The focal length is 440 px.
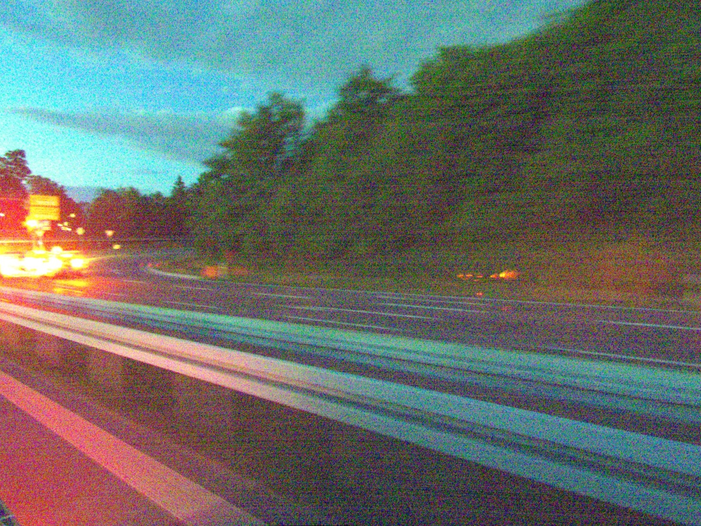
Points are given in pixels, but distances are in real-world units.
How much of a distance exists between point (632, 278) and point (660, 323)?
24.5 feet

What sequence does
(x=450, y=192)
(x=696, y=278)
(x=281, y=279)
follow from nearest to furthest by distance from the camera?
(x=696, y=278)
(x=450, y=192)
(x=281, y=279)

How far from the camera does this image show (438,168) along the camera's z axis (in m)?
23.5

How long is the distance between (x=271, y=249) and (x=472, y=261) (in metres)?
16.0

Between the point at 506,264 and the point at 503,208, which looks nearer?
the point at 506,264

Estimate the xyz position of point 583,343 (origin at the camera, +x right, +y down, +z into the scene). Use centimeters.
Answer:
(362, 122, 714)

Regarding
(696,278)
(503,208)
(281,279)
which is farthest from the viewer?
(281,279)

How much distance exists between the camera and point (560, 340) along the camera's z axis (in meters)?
7.45

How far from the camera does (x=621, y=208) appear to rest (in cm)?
1878

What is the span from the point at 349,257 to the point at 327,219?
11.6 feet

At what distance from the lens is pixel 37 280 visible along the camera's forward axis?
960 inches

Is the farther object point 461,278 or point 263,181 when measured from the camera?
point 263,181

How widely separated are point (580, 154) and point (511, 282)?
233 inches

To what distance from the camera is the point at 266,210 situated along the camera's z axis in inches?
1249

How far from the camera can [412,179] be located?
23274mm

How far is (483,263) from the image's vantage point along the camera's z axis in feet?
65.6

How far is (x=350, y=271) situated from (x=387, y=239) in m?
2.62

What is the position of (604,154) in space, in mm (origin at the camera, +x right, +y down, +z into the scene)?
(10269, -4303, 18658)

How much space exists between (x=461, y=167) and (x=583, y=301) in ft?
34.8

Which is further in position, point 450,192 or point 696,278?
point 450,192

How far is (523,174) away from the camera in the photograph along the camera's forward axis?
67.0ft

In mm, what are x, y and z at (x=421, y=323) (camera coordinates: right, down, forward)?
(1451, 1221, 9175)

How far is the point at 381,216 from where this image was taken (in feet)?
79.2
